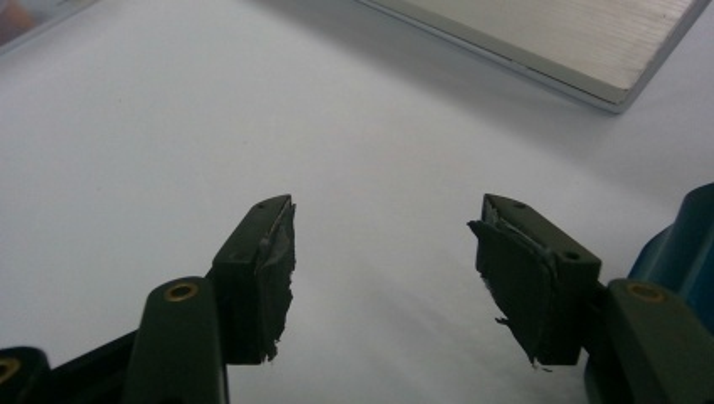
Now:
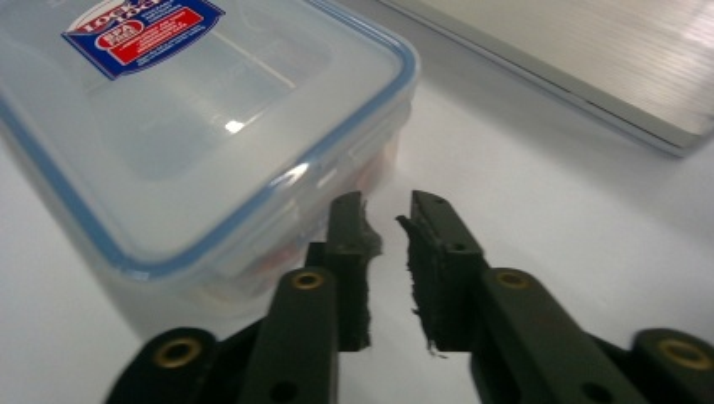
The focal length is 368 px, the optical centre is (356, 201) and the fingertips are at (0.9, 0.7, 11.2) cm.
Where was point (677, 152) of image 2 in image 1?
[613, 108]
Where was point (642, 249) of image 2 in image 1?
[576, 201]
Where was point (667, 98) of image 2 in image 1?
[602, 58]
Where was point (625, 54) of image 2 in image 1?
[564, 20]
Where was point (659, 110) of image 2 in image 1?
[593, 69]
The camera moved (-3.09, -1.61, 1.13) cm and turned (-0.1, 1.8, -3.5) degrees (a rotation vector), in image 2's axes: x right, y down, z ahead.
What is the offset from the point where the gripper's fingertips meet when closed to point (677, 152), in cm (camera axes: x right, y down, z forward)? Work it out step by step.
Match in image 1: (613, 108)
Lens distortion: small
With the camera's turn undone = (613, 108) rotated by (0.1, -1.8, 3.5) degrees = (601, 124)
Parallax in x = 601 - 677 = -76 px
Pixels from centre = 601 - 356 = 245 px
Depth = (focal length * move right - pixels from centre * move ahead) / parallax = (368 * (-3.09) - 245 * 1.13) / (-76) = (-1137.12 - 276.85) / (-76) = -1413.97 / (-76) = 18.6 cm
Right of the camera ≈ 16.4 cm
Down from the camera ≈ -2.5 cm
From the fingertips = (right, down, depth) - fingertips = (16.4, -2.5, 18.6) - (0.9, 0.7, 11.2) = (15.5, -3.2, 7.4) cm
Between the fingers? no
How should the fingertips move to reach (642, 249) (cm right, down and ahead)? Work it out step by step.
Match in image 1: (576, 201)
Lens distortion: small
With the camera's turn undone = (576, 201) rotated by (0.1, -1.8, 3.5) degrees = (560, 213)
Parallax in x = 560 - 642 = -82 px
Pixels from centre = 560 - 356 = 204 px
Depth = (focal length * move right - pixels from centre * move ahead) / parallax = (368 * (-3.09) - 204 * 1.13) / (-82) = (-1137.12 - 230.52) / (-82) = -1367.64 / (-82) = 16.7 cm
Right of the camera ≈ 13.2 cm
Down from the camera ≈ 2.2 cm
From the fingertips = (right, down, depth) - fingertips = (13.2, 2.2, 16.7) - (0.9, 0.7, 11.2) = (12.3, 1.5, 5.5) cm
Between the fingers? no
